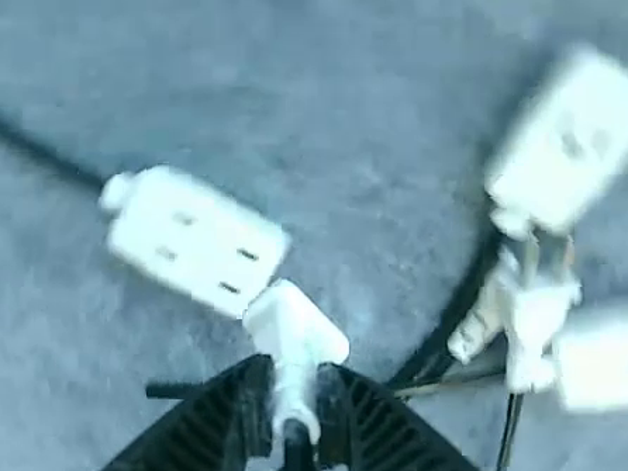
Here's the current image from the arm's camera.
Point (456, 44) is at a depth of 7.8 inches.
The scene depth at point (402, 453) is 3.9 inches.
The scene depth at point (157, 160) is 8.2 inches.
The scene depth at point (40, 182) is 8.3 inches.
